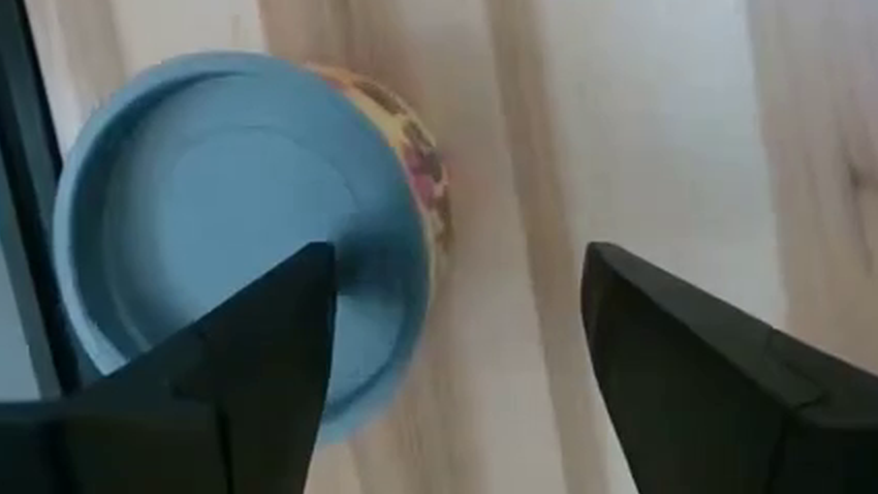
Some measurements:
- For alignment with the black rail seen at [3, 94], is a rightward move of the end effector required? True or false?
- False
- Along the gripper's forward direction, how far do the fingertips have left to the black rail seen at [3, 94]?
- Around 0.051 m
